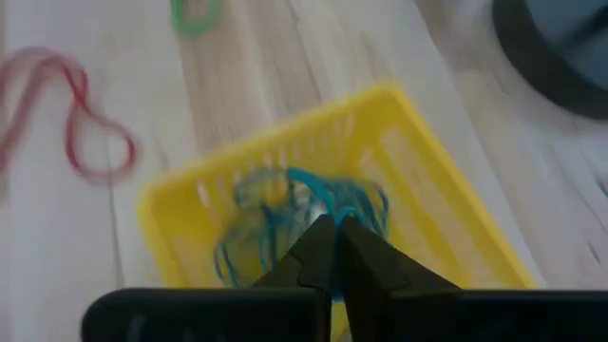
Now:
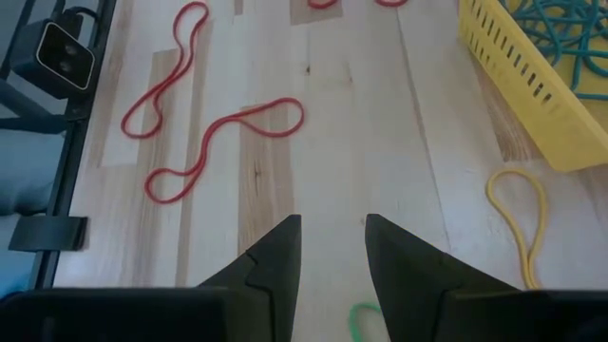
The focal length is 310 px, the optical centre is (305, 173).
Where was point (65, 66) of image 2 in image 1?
out of view
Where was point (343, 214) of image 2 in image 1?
out of view
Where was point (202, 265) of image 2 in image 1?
out of view
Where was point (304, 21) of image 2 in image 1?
out of view
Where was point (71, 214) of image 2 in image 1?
out of view
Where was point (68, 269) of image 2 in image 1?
out of view
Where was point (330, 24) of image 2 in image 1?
out of view
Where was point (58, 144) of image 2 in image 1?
out of view
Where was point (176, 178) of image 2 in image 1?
out of view
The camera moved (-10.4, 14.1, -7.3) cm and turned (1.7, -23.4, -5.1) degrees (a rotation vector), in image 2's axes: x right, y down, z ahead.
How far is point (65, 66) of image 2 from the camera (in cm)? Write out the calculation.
Match in image 1: out of view, so can't triangulate
Depth: about 25.3 cm
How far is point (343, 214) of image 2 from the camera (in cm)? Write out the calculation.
Match in image 1: out of view, so can't triangulate
Depth: about 20.3 cm
